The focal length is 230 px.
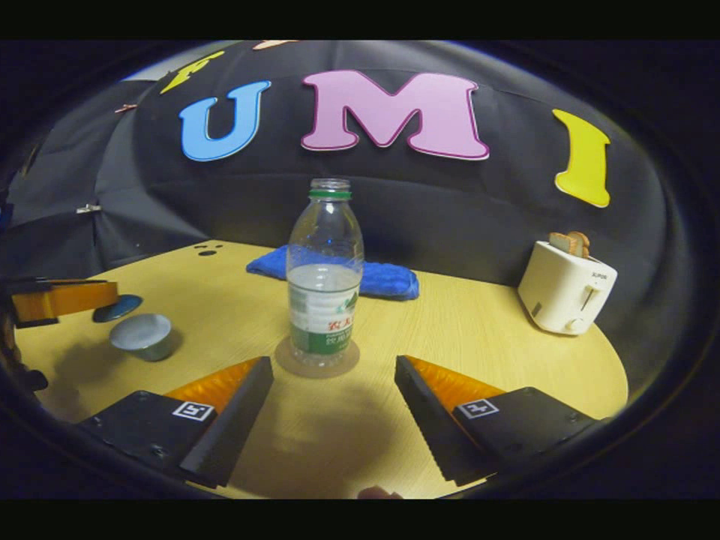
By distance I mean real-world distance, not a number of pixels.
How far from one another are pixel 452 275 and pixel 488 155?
36.3 cm

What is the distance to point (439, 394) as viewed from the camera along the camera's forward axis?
9.0 centimetres

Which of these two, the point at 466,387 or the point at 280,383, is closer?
the point at 466,387

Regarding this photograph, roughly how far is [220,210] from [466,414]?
759mm

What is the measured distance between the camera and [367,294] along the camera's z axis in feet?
1.30

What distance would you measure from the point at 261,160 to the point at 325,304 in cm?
51.1

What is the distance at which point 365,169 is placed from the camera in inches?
17.84

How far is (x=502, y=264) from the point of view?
1.609ft

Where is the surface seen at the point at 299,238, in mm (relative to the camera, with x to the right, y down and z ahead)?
(-46, -28, 171)

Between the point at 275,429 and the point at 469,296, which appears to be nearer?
the point at 275,429

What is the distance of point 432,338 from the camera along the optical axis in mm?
272

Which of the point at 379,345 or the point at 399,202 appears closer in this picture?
the point at 379,345

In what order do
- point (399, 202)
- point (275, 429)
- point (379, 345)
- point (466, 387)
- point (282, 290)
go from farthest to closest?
1. point (399, 202)
2. point (282, 290)
3. point (379, 345)
4. point (275, 429)
5. point (466, 387)

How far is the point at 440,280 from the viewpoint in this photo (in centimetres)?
49.6

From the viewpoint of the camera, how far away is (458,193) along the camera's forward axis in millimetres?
435

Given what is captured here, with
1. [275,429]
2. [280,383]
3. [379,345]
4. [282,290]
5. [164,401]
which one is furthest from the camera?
[282,290]

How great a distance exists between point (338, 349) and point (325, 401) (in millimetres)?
61

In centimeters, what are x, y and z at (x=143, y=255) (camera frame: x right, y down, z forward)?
(-81.6, -9.4, 54.9)

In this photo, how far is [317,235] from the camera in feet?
0.55

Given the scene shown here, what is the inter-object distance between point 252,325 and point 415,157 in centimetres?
46.4

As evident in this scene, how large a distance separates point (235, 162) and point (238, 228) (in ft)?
0.79

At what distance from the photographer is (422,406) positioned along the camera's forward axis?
9.0 centimetres

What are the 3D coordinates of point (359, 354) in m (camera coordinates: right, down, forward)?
(0.001, 0.104, 0.234)
